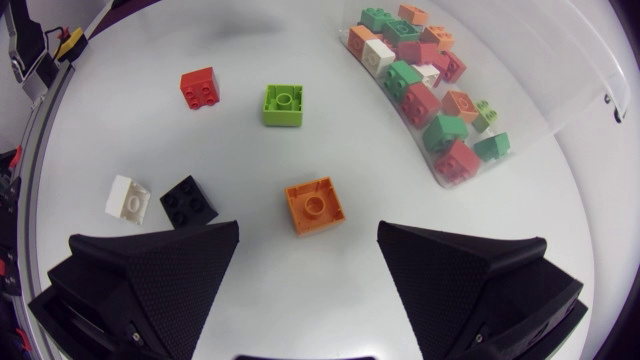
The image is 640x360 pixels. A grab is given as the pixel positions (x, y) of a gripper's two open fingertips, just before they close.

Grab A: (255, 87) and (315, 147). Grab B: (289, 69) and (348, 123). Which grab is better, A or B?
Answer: A

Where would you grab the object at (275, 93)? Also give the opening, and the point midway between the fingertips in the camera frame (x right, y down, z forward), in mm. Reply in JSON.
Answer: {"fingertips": [[254, 110], [314, 112]], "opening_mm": 54, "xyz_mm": [-24, -50, 194]}

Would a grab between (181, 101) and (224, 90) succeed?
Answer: Yes

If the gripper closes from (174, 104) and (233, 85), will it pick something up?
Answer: Yes

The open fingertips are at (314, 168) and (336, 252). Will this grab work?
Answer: Yes

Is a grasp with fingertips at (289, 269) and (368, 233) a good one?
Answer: No

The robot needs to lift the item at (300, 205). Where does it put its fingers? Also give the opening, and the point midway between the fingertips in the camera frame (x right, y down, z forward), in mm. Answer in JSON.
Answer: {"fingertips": [[275, 222], [347, 201]], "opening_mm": 54, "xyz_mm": [1, 30, 158]}

